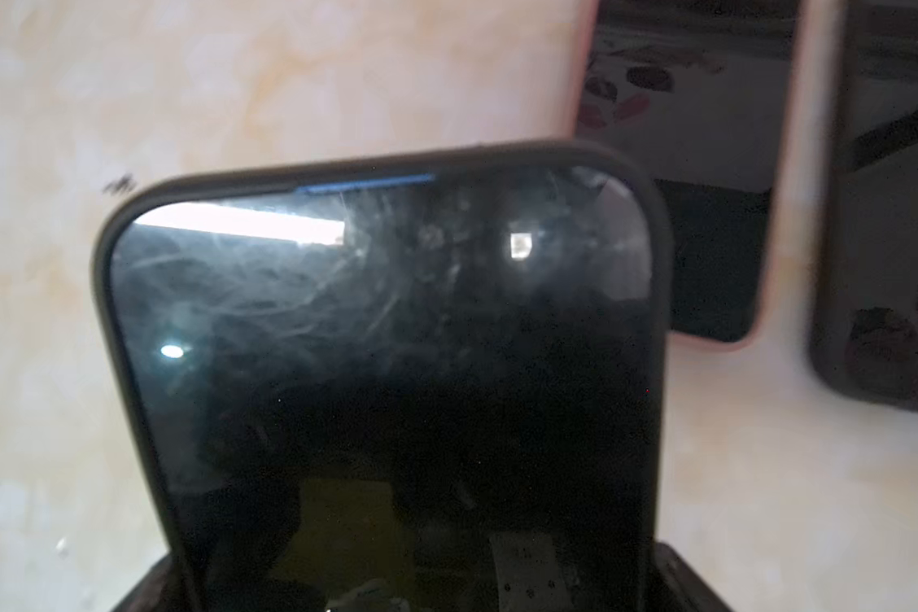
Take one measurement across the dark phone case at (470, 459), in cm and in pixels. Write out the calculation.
Real size ≈ 6.8 cm
Opposite edges: (140, 459), (659, 459)
Size in pixels = 659 - 140 = 519 px
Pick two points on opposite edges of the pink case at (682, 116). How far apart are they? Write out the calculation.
Real size ≈ 6.8 cm
Opposite edges: (578, 102), (783, 130)
Size in pixels = √((783 - 578)² + (130 - 102)²) = 207 px
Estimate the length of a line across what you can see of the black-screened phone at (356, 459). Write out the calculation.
Real size ≈ 6.8 cm
Opposite edges: (139, 459), (658, 459)
Size in pixels = 658 - 139 = 519 px
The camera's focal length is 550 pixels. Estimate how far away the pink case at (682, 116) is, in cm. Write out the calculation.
Depth = focal length × real size / size in pixels = 550 × 6.8 / 207 = 18.1 cm
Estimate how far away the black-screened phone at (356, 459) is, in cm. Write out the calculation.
Depth = focal length × real size / size in pixels = 550 × 6.8 / 519 = 7.2 cm
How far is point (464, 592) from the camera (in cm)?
7.6
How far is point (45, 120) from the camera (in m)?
0.221
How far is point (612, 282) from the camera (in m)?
0.065
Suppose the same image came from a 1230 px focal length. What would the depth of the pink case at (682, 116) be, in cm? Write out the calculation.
Depth = focal length × real size / size in pixels = 1230 × 6.8 / 207 = 40.4 cm
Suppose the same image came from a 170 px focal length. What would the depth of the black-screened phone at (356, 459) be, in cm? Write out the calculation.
Depth = focal length × real size / size in pixels = 170 × 6.8 / 519 = 2.2 cm
